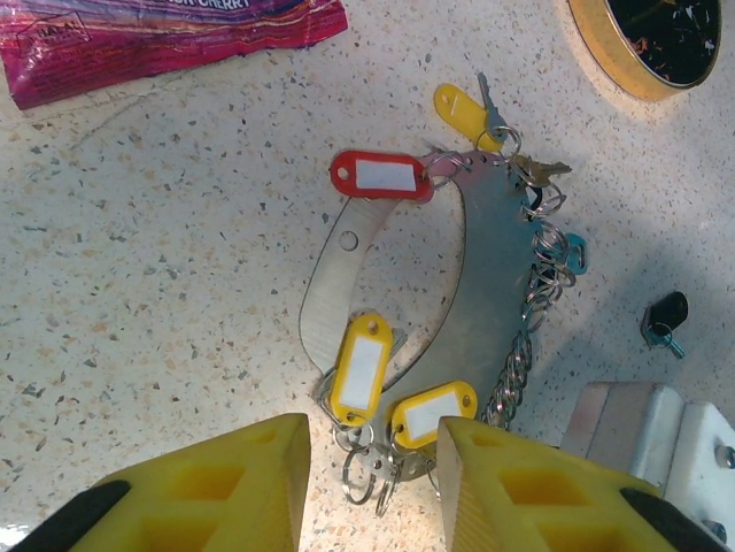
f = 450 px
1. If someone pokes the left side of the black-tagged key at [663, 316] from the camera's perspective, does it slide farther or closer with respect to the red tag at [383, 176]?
Farther
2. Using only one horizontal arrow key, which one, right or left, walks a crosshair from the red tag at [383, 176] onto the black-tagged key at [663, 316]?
Right
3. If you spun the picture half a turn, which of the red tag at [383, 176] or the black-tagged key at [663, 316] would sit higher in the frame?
The black-tagged key
